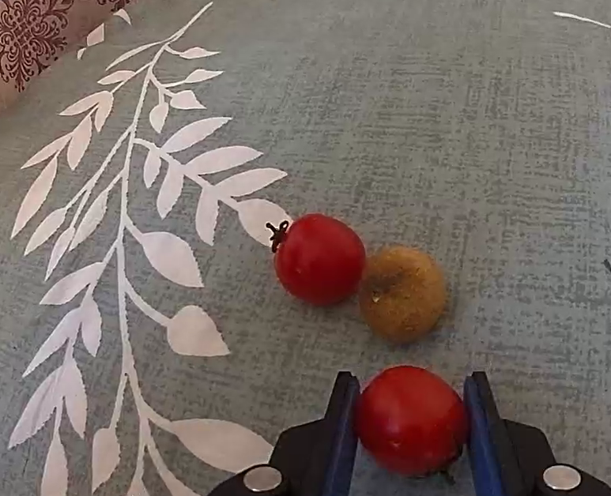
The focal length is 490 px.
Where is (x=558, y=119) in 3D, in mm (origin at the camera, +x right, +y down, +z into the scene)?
(104, -56, 180)

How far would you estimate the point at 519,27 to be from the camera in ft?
0.750

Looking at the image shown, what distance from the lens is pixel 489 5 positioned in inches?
10.00

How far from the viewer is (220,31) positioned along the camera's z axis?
1.036ft

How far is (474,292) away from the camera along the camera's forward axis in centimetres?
14.6

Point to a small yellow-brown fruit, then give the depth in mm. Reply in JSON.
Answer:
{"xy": [403, 294], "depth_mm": 131}

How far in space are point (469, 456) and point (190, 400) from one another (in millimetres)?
89

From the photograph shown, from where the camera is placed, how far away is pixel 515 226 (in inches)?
6.15

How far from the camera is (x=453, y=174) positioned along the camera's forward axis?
17.8 cm

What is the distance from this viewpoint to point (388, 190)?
0.599ft

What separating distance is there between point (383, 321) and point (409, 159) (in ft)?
0.270

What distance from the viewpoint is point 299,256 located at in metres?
0.149

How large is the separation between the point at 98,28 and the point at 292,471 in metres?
0.432

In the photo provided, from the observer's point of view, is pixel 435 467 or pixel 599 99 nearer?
pixel 435 467

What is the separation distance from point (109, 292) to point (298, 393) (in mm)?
97

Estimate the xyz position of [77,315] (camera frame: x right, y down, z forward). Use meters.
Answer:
(-0.098, 0.027, 0.188)

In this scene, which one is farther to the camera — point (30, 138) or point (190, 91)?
point (30, 138)

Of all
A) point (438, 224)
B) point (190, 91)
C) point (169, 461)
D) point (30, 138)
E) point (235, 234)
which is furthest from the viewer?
point (30, 138)

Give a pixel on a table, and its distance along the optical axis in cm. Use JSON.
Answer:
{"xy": [571, 192], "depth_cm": 15.7}

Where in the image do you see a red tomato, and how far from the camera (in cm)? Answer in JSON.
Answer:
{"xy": [411, 421], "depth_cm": 10.2}
